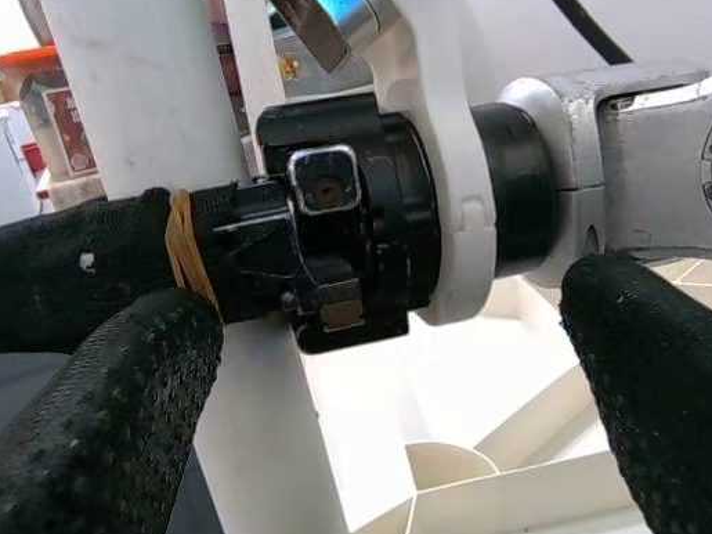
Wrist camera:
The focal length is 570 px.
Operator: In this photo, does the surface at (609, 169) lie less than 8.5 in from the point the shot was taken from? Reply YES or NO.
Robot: YES
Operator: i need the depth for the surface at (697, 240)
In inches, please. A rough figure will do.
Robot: The camera is 5 in from the surface at (697, 240).
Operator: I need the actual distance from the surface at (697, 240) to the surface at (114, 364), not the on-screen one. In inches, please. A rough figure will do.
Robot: They're about 5 in apart.
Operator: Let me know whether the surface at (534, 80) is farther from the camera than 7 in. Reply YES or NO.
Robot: NO
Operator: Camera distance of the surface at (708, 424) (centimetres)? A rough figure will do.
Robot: 7 cm or so.
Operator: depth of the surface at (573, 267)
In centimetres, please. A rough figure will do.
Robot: It's roughly 10 cm from the lens.
